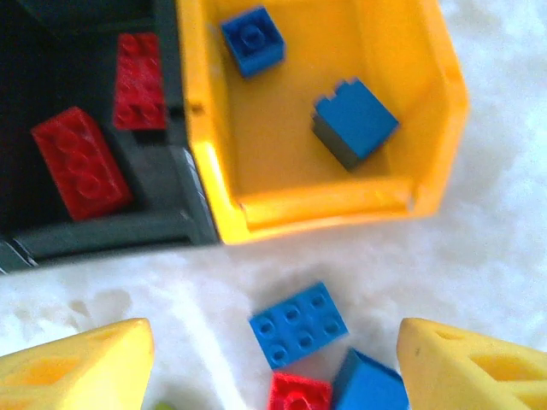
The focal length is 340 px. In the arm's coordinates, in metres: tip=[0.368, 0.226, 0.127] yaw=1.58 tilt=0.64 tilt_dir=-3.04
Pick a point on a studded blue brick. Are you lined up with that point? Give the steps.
Studded blue brick: pixel (304, 322)
Where the gripper would land if lowered straight down: (285, 304)
Offset right in the image ≈ 0.010 m
Offset up in the image ≈ -0.010 m
Image right, in the arm's axes = (cos(yaw), sin(yaw)) = (cos(1.58), sin(1.58)) = (-0.009, 1.000)
Image up, in the arm's axes = (-sin(yaw), cos(yaw)) = (-1.000, -0.009)
Move = offset right × image right + offset up × image up = 0.010 × (-0.009, 1.000) + (-0.010) × (-1.000, -0.009) = (0.010, 0.010) m
Goal = tip + move = (0.368, 0.226) + (0.010, 0.010) = (0.378, 0.236) m
Distance to move = √(0.010² + 0.010²) = 0.014 m
Lined up (within 0.02 m)? 0.014 < 0.02, so yes
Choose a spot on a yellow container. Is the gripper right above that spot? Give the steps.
Yellow container: pixel (272, 179)
Where the gripper would land if lowered straight down: (285, 304)
Offset right in the image ≈ -0.008 m
Offset up in the image ≈ 0.076 m
Image right, in the arm's axes = (cos(yaw), sin(yaw)) = (cos(1.58), sin(1.58)) = (-0.009, 1.000)
Image up, in the arm's axes = (-sin(yaw), cos(yaw)) = (-1.000, -0.009)
Move = offset right × image right + offset up × image up = -0.008 × (-0.009, 1.000) + 0.076 × (-1.000, -0.009) = (-0.076, -0.009) m
Goal = tip + move = (0.368, 0.226) + (-0.076, -0.009) = (0.292, 0.217) m
Distance to move = √((-0.076)² + (-0.009)²) = 0.077 m
Lined up (within 0.02 m)? 0.077 ≥ 0.02, so no
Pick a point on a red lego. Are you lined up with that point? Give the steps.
Red lego: pixel (88, 178)
Where the gripper would land if lowered straight down: (285, 304)
Offset right in the image ≈ -0.117 m
Offset up in the image ≈ 0.072 m
Image right, in the arm's axes = (cos(yaw), sin(yaw)) = (cos(1.58), sin(1.58)) = (-0.009, 1.000)
Image up, in the arm's axes = (-sin(yaw), cos(yaw)) = (-1.000, -0.009)
Move = offset right × image right + offset up × image up = -0.117 × (-0.009, 1.000) + 0.072 × (-1.000, -0.009) = (-0.071, -0.118) m
Goal = tip + move = (0.368, 0.226) + (-0.071, -0.118) = (0.297, 0.108) m
Distance to move = √((-0.071)² + (-0.118)²) = 0.138 m
Lined up (within 0.02 m)? 0.138 ≥ 0.02, so no
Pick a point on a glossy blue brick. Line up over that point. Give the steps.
Glossy blue brick: pixel (365, 384)
Where the gripper would land if lowered straight down: (285, 304)
Offset right in the image ≈ 0.041 m
Offset up in the image ≈ -0.040 m
Image right, in the arm's axes = (cos(yaw), sin(yaw)) = (cos(1.58), sin(1.58)) = (-0.009, 1.000)
Image up, in the arm's axes = (-sin(yaw), cos(yaw)) = (-1.000, -0.009)
Move = offset right × image right + offset up × image up = 0.041 × (-0.009, 1.000) + (-0.040) × (-1.000, -0.009) = (0.040, 0.041) m
Goal = tip + move = (0.368, 0.226) + (0.040, 0.041) = (0.408, 0.267) m
Distance to move = √(0.040² + 0.041²) = 0.057 m
Already lined up (within 0.02 m)? 0.057 ≥ 0.02, so no
